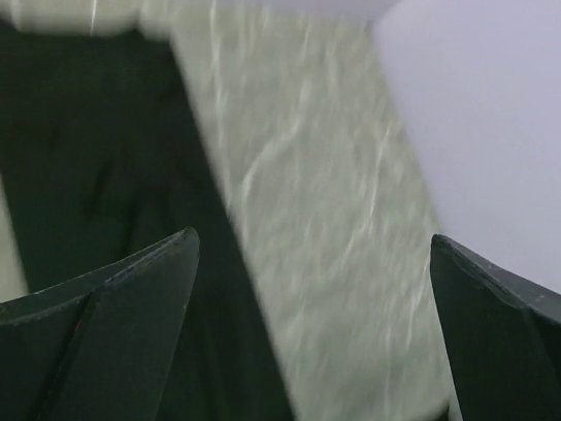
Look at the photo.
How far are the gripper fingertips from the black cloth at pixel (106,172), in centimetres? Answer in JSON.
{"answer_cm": 35}
